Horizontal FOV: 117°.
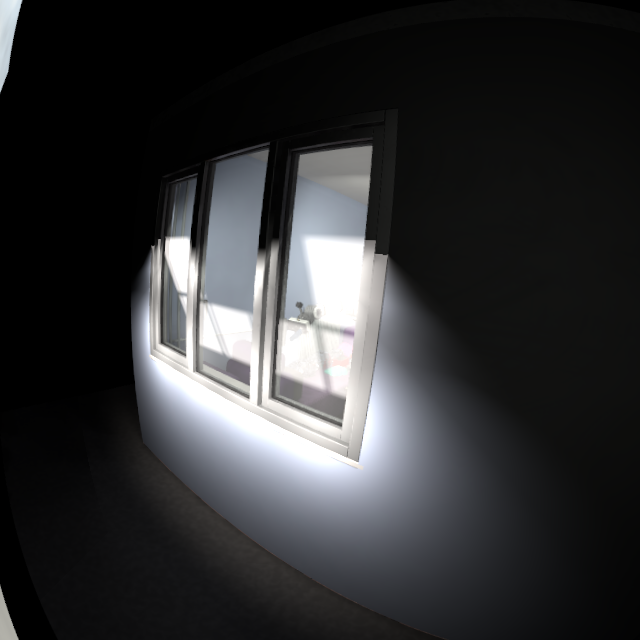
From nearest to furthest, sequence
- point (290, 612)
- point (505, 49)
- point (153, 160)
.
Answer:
1. point (505, 49)
2. point (290, 612)
3. point (153, 160)

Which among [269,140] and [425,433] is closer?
[425,433]

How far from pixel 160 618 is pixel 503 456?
168.8 cm

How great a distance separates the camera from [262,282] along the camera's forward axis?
127.1 centimetres

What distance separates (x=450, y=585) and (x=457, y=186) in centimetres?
148.2

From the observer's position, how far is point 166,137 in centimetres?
170.8

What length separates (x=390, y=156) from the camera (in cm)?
90.4

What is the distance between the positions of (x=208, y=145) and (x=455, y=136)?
126.2 centimetres

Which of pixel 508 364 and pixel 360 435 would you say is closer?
pixel 508 364

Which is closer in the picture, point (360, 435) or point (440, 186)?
point (440, 186)

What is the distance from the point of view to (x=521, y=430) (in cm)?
75.0

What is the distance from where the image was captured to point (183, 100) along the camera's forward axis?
1585mm

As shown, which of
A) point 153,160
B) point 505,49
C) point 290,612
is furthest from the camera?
point 153,160

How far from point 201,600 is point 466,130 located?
2276 millimetres

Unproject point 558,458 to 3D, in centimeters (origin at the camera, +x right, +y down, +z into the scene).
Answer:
(70.8, 41.1, 67.8)

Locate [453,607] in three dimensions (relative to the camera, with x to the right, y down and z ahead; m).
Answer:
(0.579, 1.247, 0.864)

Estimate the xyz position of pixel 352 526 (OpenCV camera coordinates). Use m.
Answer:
(0.138, 0.876, 1.128)

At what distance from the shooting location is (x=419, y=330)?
918mm

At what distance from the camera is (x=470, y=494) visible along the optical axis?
844 mm

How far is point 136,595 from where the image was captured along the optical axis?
965 millimetres

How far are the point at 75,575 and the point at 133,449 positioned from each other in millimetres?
1370

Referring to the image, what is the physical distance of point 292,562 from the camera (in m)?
1.387

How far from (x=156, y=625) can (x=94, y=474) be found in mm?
1372
